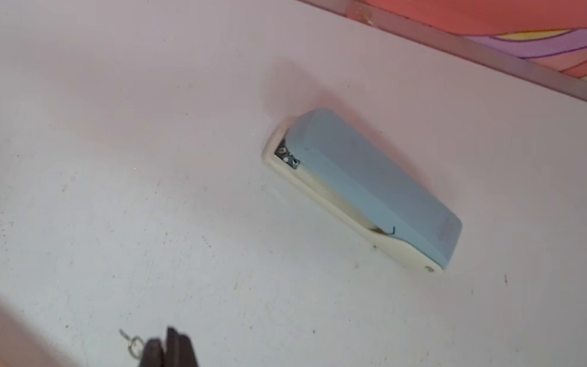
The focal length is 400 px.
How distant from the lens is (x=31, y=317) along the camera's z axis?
26.0 cm

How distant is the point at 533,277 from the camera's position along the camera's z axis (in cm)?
41.9

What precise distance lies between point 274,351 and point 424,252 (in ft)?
0.429

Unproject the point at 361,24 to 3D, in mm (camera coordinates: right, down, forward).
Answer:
(62, -145, 408)

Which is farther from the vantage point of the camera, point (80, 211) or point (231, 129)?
point (231, 129)

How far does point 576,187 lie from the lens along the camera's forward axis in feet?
1.487

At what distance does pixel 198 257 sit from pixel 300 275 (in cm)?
8.3

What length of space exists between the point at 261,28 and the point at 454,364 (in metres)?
0.299

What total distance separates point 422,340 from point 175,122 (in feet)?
0.828

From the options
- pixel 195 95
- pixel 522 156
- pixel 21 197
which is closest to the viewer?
pixel 21 197

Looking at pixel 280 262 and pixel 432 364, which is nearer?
pixel 280 262

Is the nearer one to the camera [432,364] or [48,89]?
[48,89]

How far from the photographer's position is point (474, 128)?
16.88 inches

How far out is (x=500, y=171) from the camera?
429 mm

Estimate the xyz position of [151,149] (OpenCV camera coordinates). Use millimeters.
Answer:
(-116, -26, 313)

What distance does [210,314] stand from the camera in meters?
0.311

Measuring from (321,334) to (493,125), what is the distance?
0.244 metres

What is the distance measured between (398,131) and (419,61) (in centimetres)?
7.2

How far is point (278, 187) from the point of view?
1.144 feet

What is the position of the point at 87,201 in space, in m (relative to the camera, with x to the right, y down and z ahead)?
(-0.161, 0.015, 0.287)

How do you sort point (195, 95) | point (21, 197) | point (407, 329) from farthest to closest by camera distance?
point (407, 329), point (195, 95), point (21, 197)

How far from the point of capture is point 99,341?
0.910 ft

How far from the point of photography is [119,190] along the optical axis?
0.298 m
